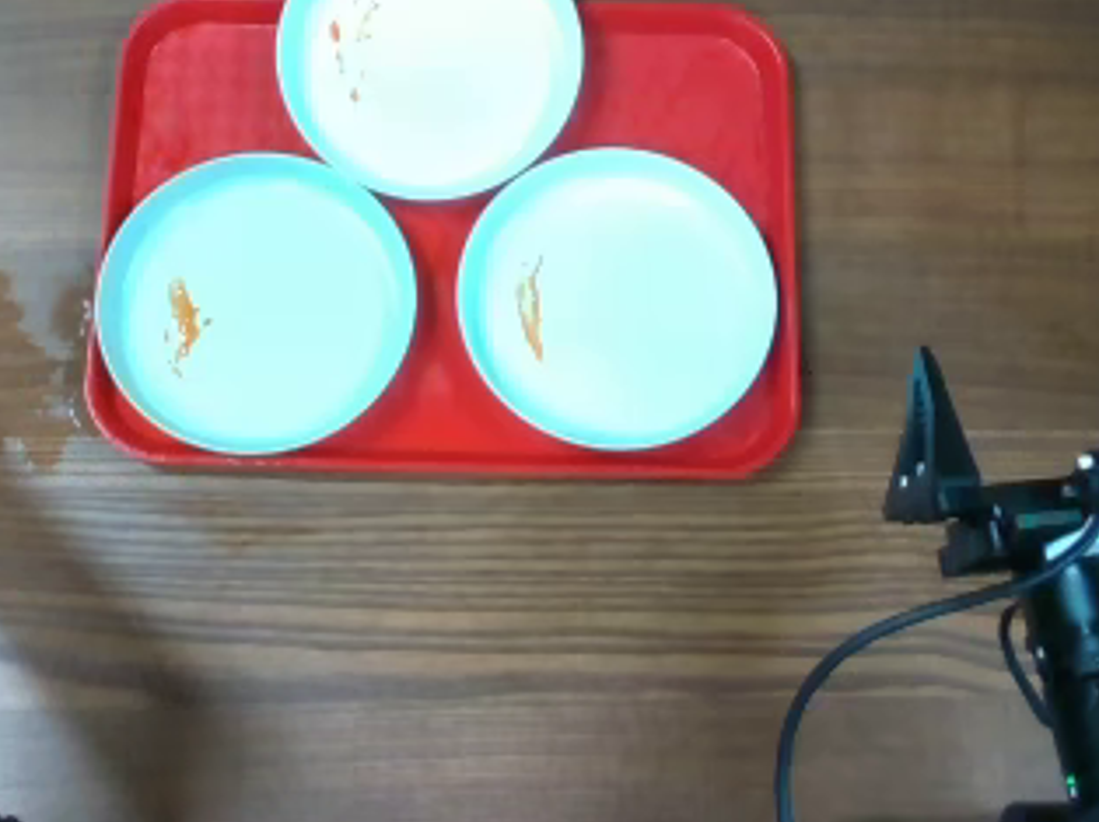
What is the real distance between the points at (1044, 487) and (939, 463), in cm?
4.5
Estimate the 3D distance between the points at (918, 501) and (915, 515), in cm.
0.8
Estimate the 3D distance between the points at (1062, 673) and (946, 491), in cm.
9.4
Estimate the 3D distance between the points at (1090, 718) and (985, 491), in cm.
10.2
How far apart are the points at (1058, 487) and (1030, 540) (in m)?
0.03
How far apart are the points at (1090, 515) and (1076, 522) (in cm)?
0.7
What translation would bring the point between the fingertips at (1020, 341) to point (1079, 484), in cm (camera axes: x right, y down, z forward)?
0.5, 6.1, -6.0
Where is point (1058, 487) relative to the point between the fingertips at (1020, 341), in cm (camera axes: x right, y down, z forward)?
-0.5, 6.2, -6.1
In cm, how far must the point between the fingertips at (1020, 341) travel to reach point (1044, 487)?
8.8
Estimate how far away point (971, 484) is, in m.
0.68
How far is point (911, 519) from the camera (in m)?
0.71
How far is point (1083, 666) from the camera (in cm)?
66.9
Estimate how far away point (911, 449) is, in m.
0.73
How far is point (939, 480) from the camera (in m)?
0.68
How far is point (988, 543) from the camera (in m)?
0.68
